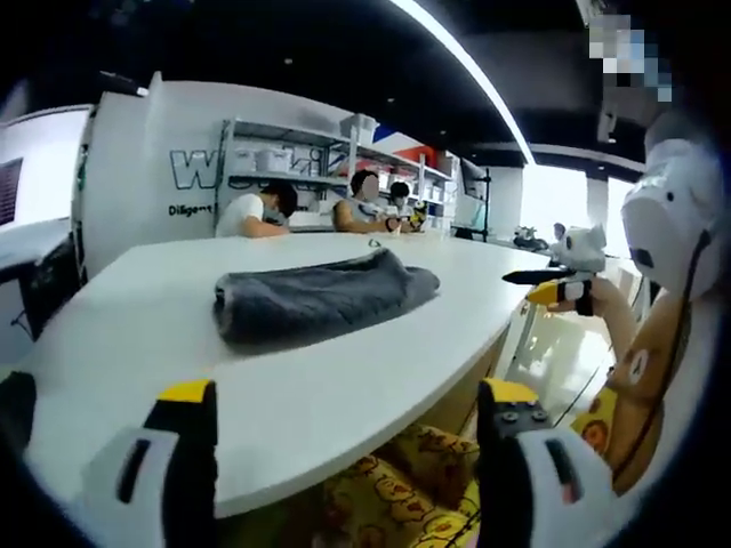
[request] Measure the straight-line distance from the grey towel at (318, 299) to the point at (330, 474).
a) 0.4 meters
b) 0.2 meters
c) 0.6 meters
d) 0.3 meters
[reply] b
[request] distance from camera to the grey towel at (318, 299)? A rough figure will do.
[reply] 0.3 meters
[request] What distance separates the point at (425, 139) from the camera?
a) 3.1 meters
b) 4.9 meters
[reply] b
[request] Estimate depth: the point at (456, 329).
a) 0.3 meters
b) 0.2 meters
[reply] a
